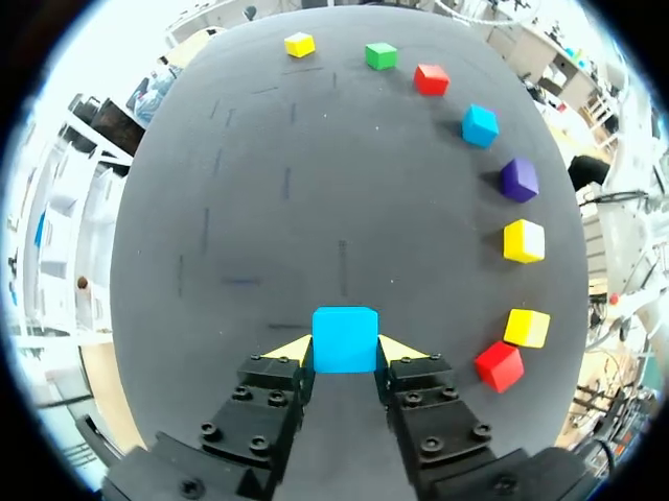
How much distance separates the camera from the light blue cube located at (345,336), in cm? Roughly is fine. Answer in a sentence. Along the camera's viewing axis, the light blue cube located at (345,336) is 10 cm out.
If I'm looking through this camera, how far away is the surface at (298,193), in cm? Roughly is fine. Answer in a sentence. The distance between the lens and the surface at (298,193) is 18 cm.
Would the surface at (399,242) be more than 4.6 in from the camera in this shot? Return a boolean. true
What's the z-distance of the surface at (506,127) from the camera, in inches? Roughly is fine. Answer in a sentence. The camera sees the surface at (506,127) at a depth of 7 in.
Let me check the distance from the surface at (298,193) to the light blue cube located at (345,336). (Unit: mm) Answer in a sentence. Taking depth into account, the surface at (298,193) and the light blue cube located at (345,336) are 131 mm apart.
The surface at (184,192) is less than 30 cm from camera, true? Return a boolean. true
